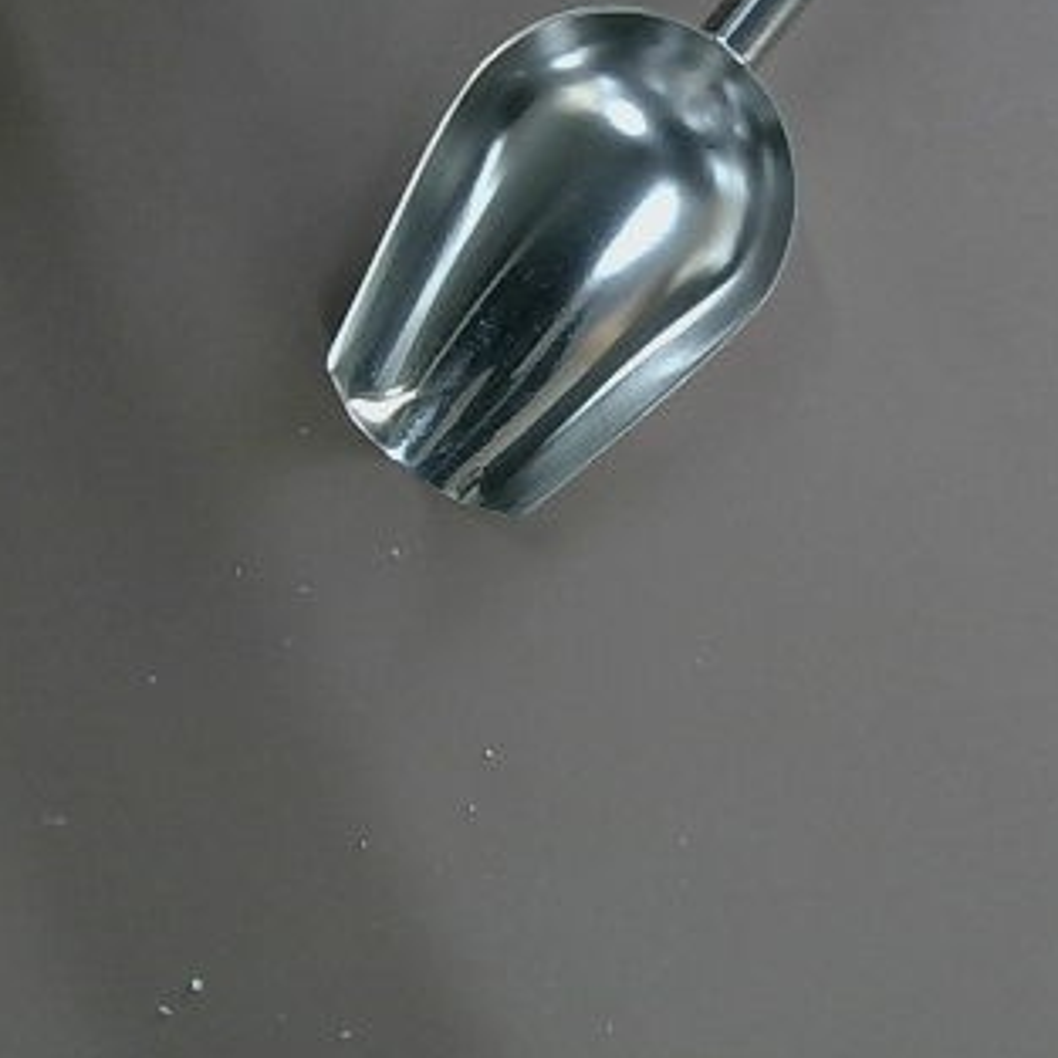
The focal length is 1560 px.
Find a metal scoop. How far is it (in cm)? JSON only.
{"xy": [593, 221], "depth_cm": 42.3}
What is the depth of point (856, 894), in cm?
45.5
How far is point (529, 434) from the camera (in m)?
0.43
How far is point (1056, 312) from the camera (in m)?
0.46
